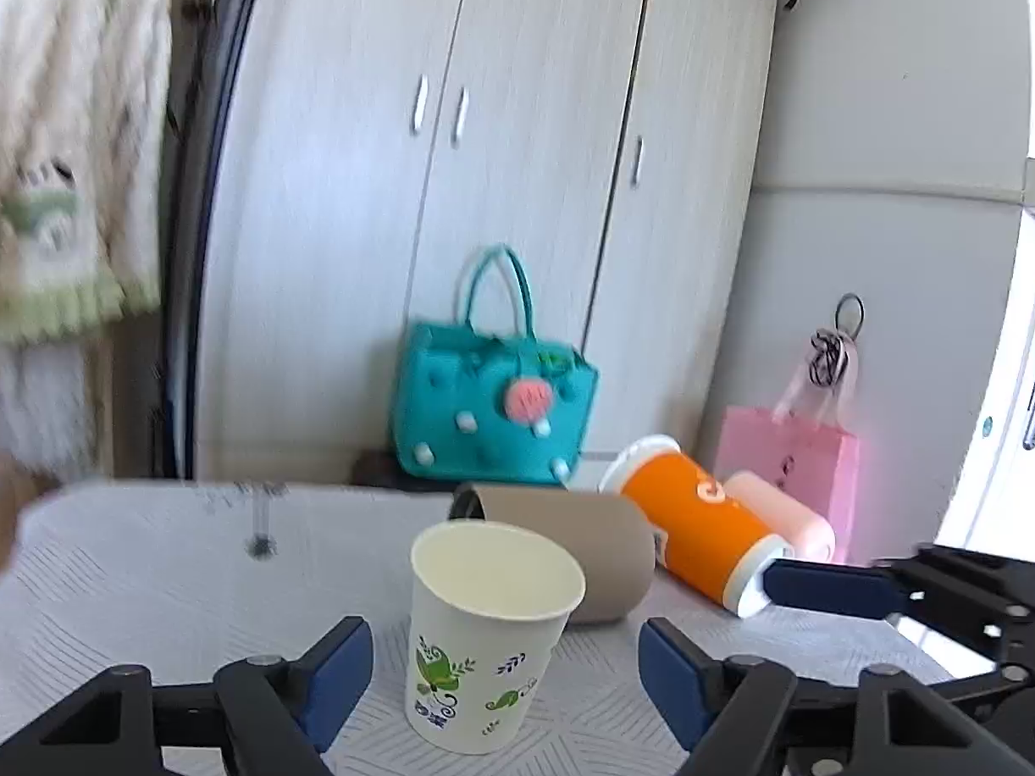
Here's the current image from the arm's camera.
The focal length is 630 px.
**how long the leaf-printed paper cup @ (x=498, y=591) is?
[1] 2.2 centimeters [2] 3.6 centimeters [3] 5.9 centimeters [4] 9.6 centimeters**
4

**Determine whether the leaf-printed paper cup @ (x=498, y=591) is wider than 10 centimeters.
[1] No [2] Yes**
1

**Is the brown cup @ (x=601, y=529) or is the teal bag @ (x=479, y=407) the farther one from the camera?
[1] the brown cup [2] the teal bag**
2

